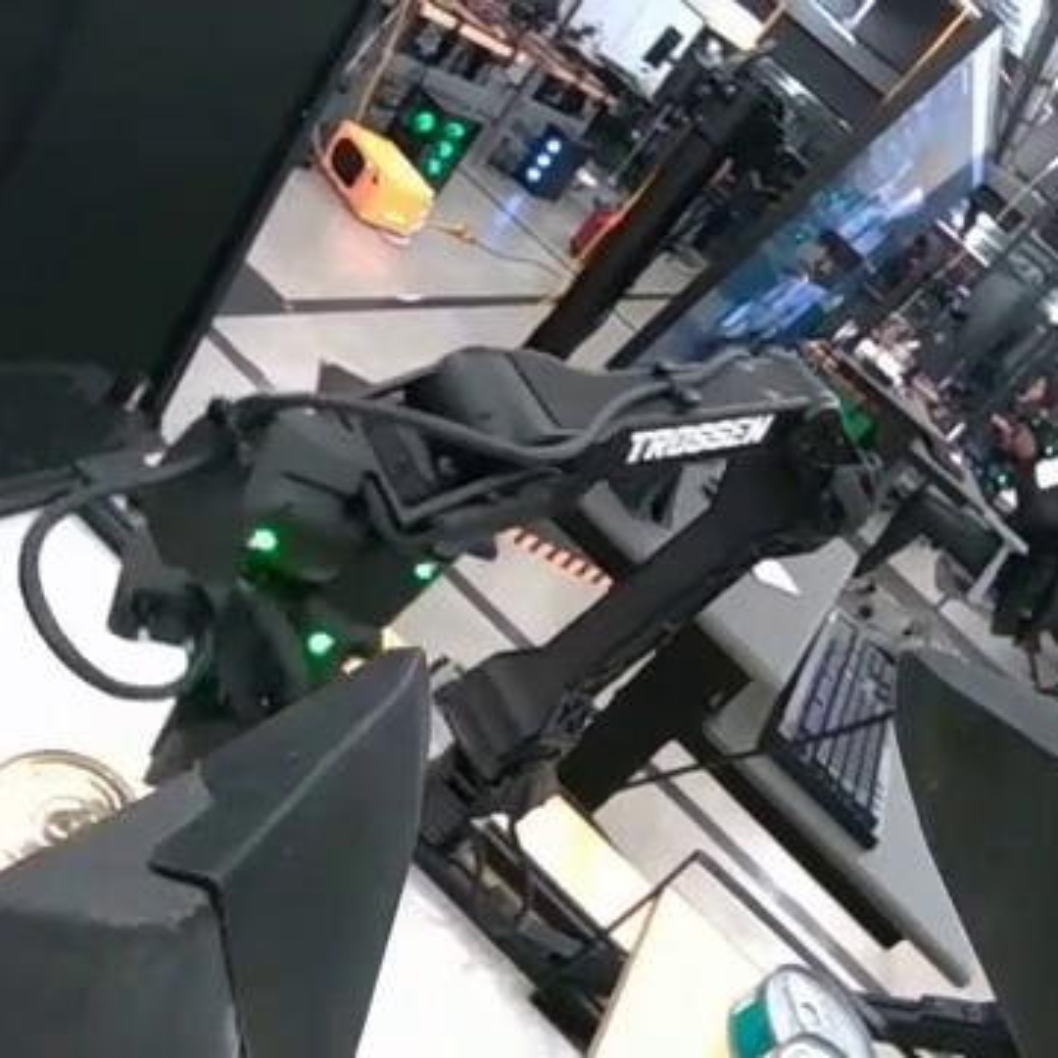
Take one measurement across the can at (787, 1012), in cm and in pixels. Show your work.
Actual size ≈ 7.2 cm
Edge pixels: (733, 1012), (856, 1012)
Size in the image = 856 - 733 = 123 px
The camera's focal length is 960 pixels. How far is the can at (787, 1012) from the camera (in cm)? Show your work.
Distance from the camera = focal length × actual size / size in the image = 960 × 7.2 / 123 = 56.2 cm
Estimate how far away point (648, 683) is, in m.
1.010
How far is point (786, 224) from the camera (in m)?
0.841
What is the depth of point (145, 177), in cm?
153.6
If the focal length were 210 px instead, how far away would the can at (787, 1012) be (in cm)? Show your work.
Distance from the camera = focal length × actual size / size in the image = 210 × 7.2 / 123 = 12.3 cm
